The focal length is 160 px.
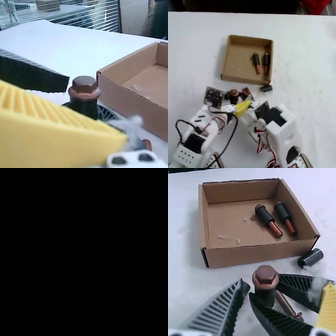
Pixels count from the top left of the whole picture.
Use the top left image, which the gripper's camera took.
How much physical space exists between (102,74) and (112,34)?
1.108 feet

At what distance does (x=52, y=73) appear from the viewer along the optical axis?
109 millimetres

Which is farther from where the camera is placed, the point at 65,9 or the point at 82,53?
the point at 65,9

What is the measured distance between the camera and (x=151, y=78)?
0.258 meters

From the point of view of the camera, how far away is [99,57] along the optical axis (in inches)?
14.14

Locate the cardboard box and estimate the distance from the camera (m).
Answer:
[135, 102], 0.172 m

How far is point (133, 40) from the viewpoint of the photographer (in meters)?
0.439

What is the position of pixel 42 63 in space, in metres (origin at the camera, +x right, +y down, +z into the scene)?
(-0.088, -0.044, 0.352)

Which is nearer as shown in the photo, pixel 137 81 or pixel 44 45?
pixel 137 81

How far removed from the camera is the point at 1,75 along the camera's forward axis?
0.097m

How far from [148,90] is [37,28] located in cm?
51.1

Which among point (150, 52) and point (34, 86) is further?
point (150, 52)

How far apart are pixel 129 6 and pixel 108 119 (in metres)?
0.991

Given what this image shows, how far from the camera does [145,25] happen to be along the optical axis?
1112mm

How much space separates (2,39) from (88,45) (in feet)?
0.910

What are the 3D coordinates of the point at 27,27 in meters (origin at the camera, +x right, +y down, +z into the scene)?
(-0.216, -0.215, 0.638)

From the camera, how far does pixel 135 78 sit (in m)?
0.257

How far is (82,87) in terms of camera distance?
0.330ft
